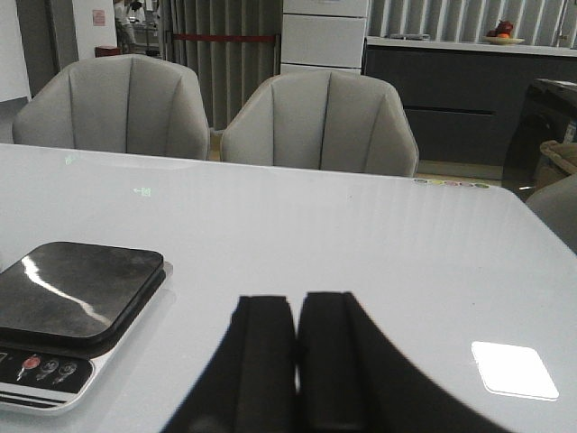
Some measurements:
Which is the far one, pixel column 20, row 170 or pixel column 242, row 321?
Answer:
pixel column 20, row 170
What's the camera depth reading for pixel column 331, row 418?
Answer:
8.0 cm
distance from camera to pixel column 281, row 211?
Answer:
68.1 cm
